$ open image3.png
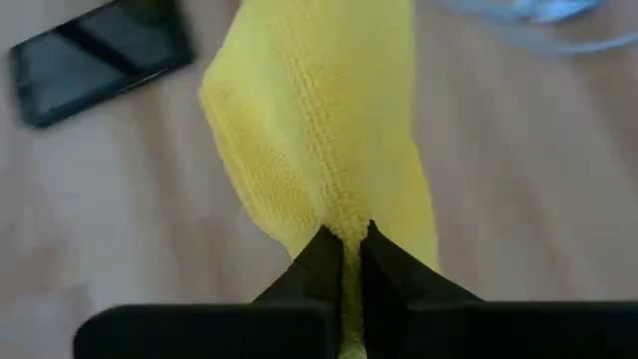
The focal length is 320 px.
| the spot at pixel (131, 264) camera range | 22.7 cm |
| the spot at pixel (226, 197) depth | 22.4 cm |
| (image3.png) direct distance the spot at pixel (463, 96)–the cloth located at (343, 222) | 15.5 cm |
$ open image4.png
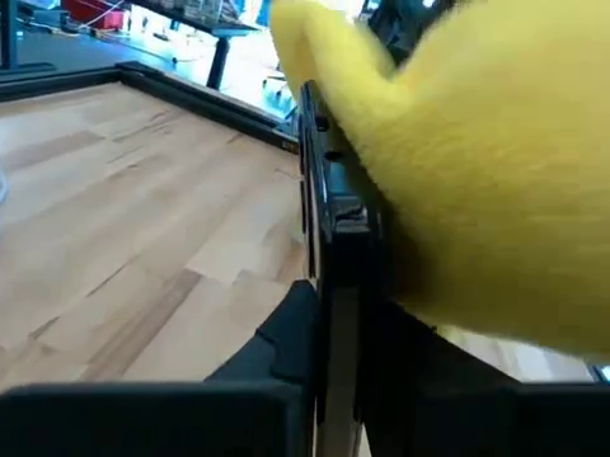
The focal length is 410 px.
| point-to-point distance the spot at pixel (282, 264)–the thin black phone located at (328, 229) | 34.1 cm |
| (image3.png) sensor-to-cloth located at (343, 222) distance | 10.0 cm |
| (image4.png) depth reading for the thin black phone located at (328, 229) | 7.6 cm |
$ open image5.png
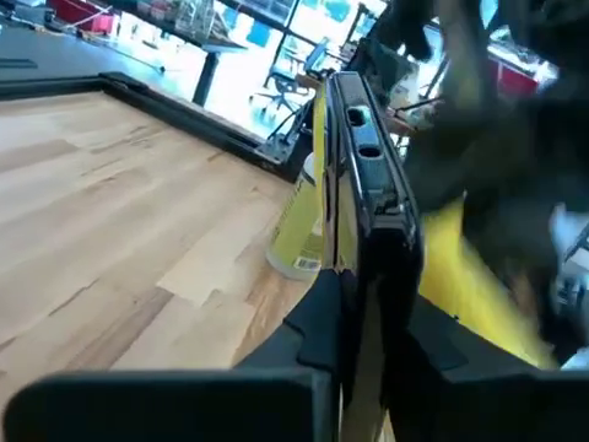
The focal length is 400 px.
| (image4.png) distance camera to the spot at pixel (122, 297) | 30.4 cm |
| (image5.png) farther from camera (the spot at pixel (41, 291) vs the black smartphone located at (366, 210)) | the spot at pixel (41, 291) |
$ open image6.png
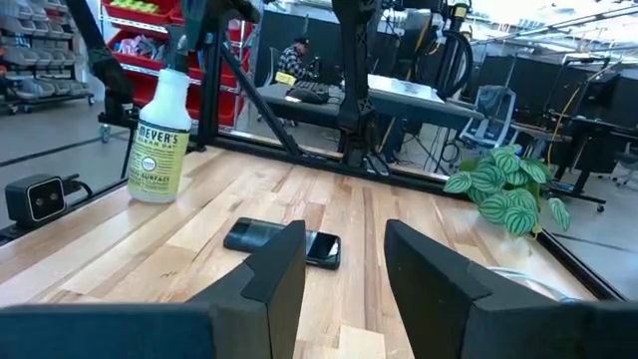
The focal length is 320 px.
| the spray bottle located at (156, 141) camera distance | 43.9 cm |
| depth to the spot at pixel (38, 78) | 320.8 cm |
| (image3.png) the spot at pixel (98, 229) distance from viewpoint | 23.4 cm |
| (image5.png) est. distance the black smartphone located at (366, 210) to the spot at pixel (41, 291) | 31.4 cm |
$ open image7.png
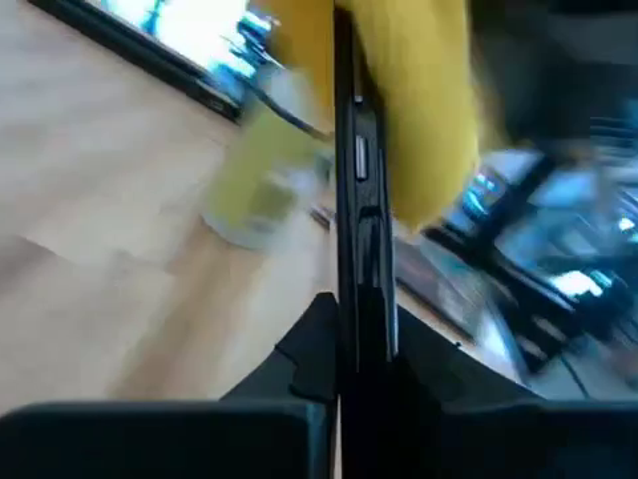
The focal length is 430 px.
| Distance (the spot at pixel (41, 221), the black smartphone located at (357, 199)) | 25.0 cm |
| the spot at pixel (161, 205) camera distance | 34.2 cm |
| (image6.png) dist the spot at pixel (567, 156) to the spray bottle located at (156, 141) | 375.6 cm |
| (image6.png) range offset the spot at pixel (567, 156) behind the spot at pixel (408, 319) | 301.7 cm |
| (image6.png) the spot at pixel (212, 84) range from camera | 74.8 cm |
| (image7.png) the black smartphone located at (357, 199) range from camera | 8.5 cm |
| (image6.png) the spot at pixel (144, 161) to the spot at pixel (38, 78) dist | 389.3 cm |
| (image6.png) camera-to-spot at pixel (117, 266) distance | 33.4 cm |
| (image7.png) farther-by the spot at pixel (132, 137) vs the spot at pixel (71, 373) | 20.5 cm |
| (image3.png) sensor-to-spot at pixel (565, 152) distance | 19.6 cm |
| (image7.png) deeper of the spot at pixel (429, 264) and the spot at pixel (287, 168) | the spot at pixel (429, 264) |
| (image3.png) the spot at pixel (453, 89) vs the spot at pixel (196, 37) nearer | the spot at pixel (453, 89) |
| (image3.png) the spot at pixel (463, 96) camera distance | 21.0 cm |
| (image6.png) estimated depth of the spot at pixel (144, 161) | 44.6 cm |
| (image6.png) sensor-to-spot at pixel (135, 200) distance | 46.6 cm |
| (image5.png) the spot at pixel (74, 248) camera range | 35.9 cm |
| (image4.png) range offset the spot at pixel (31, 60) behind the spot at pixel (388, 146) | 301.0 cm |
